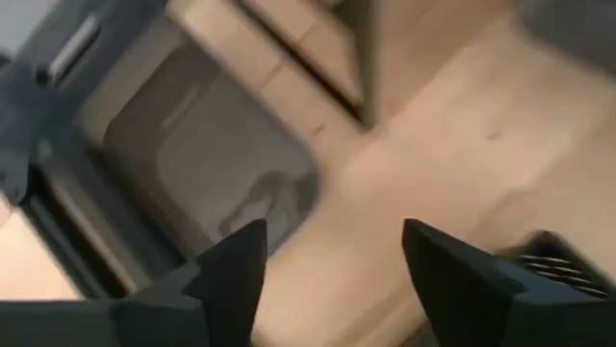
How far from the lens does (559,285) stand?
0.199 feet

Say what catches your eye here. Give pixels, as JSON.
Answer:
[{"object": "black mesh tray", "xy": [568, 270]}]

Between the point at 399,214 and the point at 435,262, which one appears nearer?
the point at 435,262

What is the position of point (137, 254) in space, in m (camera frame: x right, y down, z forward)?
(-0.135, 0.061, 0.241)

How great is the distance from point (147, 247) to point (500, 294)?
0.809 feet

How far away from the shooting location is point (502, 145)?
20.3cm

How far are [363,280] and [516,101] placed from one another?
0.16 meters

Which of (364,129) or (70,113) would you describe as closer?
(364,129)

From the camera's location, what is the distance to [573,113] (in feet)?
0.64

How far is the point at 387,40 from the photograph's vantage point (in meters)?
0.22

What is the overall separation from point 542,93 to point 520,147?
0.125 feet

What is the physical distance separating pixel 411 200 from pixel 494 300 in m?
0.15

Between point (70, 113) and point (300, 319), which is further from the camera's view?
point (70, 113)

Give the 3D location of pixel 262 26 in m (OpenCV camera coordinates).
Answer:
(-0.038, -0.116, 0.241)

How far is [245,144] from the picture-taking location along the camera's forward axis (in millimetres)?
238

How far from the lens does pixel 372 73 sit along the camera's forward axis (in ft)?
0.73

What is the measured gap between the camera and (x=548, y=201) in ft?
0.64

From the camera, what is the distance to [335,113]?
22.6 centimetres
